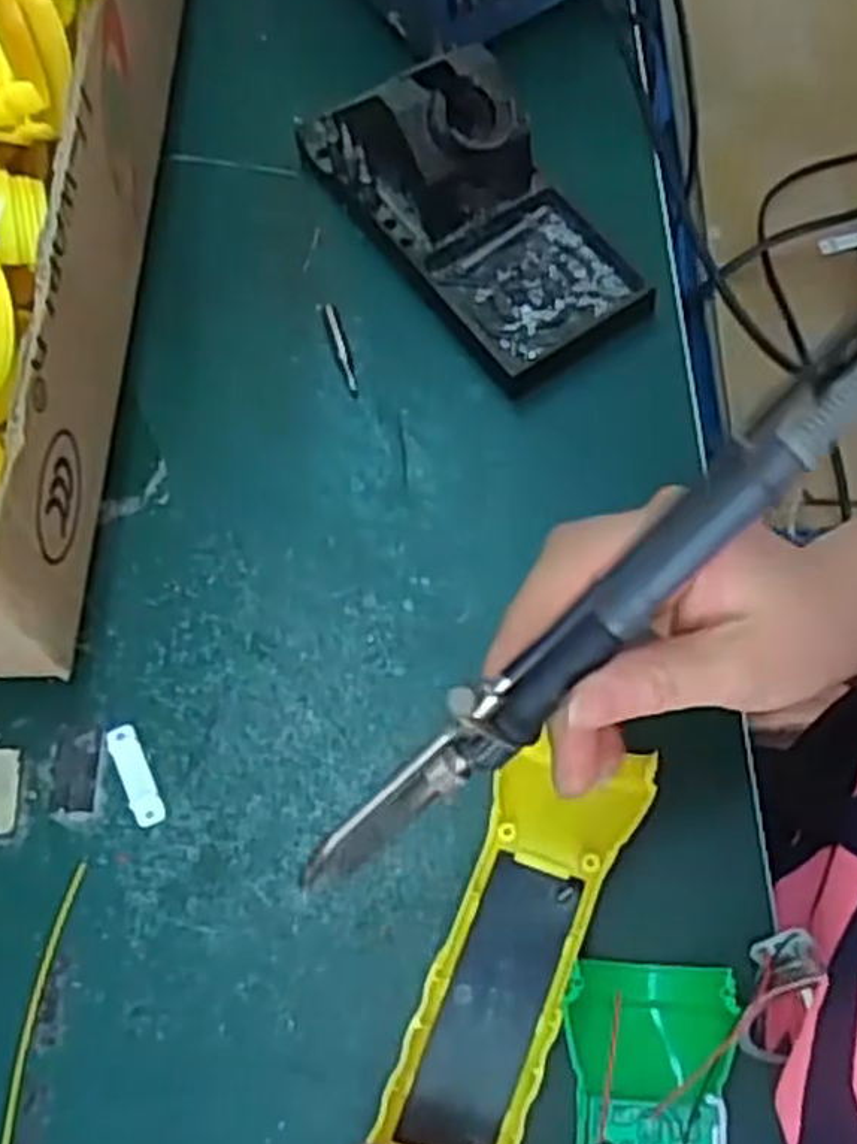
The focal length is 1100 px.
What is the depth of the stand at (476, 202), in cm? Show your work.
Opposite edges: (381, 84), (570, 363)
Real size ≈ 13.6 cm
Size in the image = √((570 − 381)² + (363 − 84)²) = 337 px
Distance = focal length × real size / size in the image = 1100 × 13.6 / 337 = 44.4 cm
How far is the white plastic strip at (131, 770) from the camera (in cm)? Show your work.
Opposite edges: (115, 727), (155, 828)
Real size ≈ 3.8 cm
Size in the image = √((155 − 115)² + (828 − 727)²) = 109 px
Distance = focal length × real size / size in the image = 1100 × 3.8 / 109 = 38.3 cm
